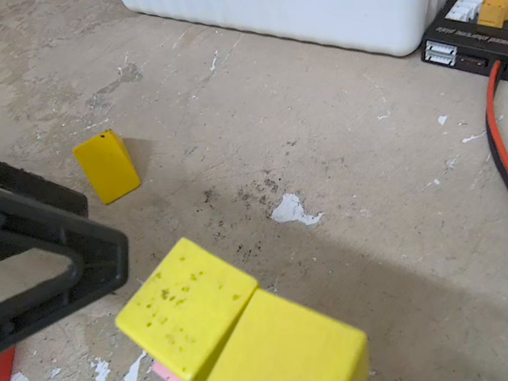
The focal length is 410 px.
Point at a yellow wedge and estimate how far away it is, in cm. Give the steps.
Position in the image: (107, 165)
Edge pixels: (88, 178), (128, 155)
Size in the image = √((128 − 88)² + (178 − 155)²) = 46 px
Physical size ≈ 3.1 cm
Depth = focal length × physical size / size in the image = 410 × 3.1 / 46 = 27.6 cm
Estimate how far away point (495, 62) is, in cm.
25.5
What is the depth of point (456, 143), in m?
0.246
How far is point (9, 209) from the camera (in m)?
0.095
